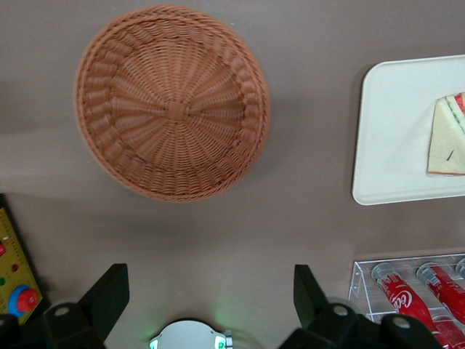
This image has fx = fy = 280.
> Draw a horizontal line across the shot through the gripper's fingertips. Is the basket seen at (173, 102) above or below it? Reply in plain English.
In the shot, the basket seen at (173, 102) is above the gripper's fingertips.
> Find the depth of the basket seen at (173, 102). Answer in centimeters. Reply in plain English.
Roughly 46.0 cm.
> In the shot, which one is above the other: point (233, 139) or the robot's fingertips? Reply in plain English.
Point (233, 139) appears above the robot's fingertips in the shot.
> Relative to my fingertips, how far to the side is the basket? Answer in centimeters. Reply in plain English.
Should be 8.6 cm to the left.
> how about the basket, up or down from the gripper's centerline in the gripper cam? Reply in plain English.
Needs to go up.
